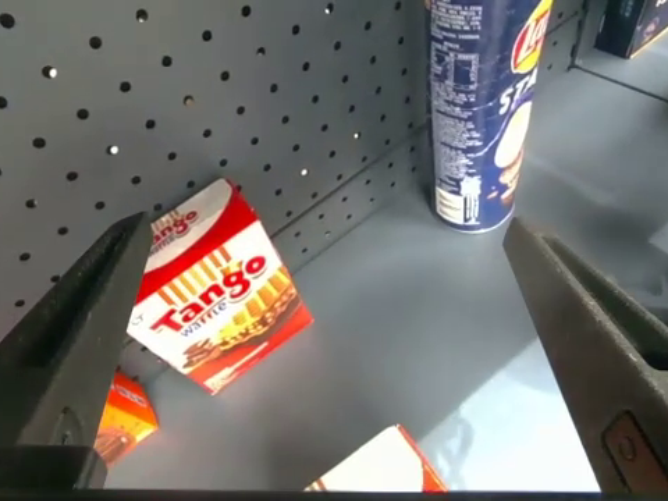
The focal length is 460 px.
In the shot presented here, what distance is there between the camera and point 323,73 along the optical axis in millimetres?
289

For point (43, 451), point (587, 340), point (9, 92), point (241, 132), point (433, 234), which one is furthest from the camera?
point (433, 234)

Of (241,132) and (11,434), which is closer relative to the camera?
(11,434)

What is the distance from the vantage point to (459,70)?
266 mm

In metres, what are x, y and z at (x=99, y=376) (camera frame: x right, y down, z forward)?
(-0.048, 0.026, 0.088)

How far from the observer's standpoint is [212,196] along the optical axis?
0.27 m

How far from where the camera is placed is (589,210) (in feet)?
1.25

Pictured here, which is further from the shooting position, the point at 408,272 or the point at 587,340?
the point at 408,272

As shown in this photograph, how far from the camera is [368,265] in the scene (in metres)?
0.38

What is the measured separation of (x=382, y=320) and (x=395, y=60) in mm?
186

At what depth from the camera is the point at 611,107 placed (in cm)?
43.4

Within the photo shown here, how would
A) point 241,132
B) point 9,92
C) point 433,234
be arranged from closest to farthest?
1. point 9,92
2. point 241,132
3. point 433,234

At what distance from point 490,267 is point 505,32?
172 mm

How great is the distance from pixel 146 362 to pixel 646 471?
33.4cm

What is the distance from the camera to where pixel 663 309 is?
0.33m

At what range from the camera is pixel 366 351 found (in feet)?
1.10

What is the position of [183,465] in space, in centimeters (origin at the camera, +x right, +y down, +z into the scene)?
(-10.6, 15.1, 30.7)

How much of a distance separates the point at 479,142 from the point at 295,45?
0.428 ft

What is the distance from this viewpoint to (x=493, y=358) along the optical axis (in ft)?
1.05

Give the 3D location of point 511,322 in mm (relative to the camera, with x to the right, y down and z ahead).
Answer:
(124, 51, 334)

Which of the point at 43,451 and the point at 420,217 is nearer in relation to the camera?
the point at 43,451

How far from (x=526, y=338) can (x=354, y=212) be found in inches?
6.41

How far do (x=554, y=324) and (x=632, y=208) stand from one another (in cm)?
33.1
